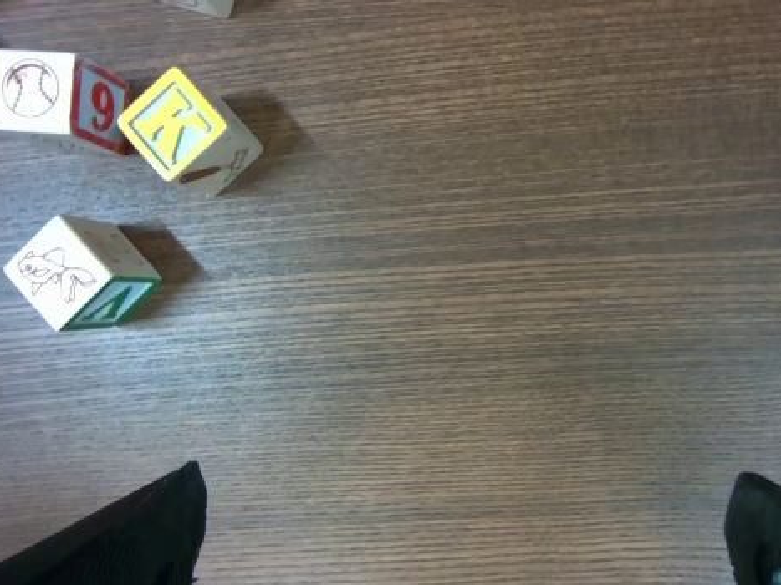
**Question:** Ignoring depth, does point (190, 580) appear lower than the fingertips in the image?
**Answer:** yes

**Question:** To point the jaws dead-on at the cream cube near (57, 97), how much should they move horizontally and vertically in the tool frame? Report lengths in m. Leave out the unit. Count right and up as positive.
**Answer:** (-0.145, +0.057)

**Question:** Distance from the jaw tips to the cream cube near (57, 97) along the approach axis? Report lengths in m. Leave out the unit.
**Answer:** 0.130

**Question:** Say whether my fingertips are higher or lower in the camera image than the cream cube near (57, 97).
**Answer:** lower

